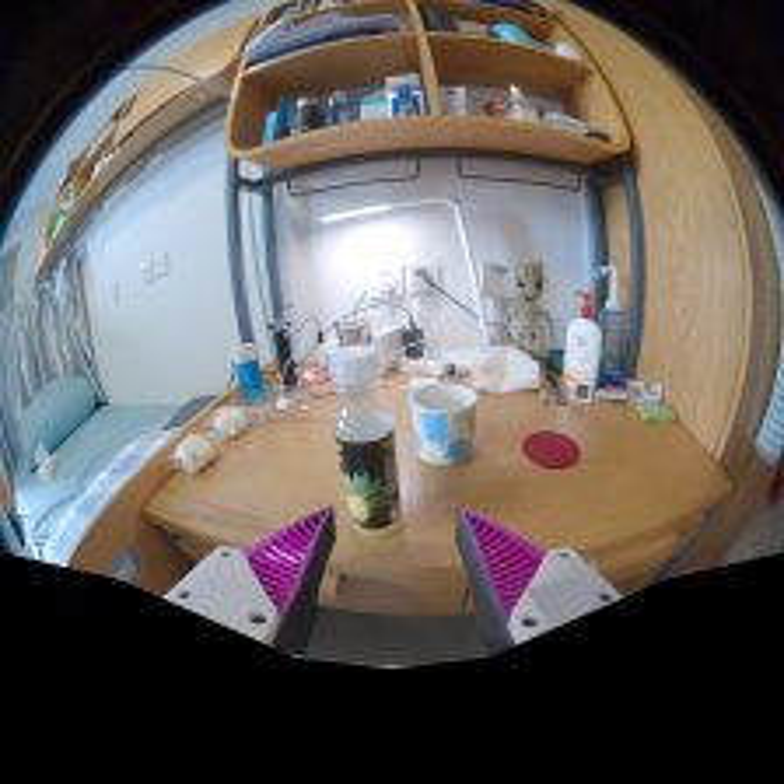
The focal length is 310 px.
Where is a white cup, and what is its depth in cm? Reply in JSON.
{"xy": [442, 414], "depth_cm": 35.2}
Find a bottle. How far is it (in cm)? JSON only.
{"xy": [362, 425], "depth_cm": 23.1}
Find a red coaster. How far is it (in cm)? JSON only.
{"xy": [547, 449], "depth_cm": 40.6}
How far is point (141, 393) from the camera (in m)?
1.012
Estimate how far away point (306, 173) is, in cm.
54.1
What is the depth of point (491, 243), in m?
0.671
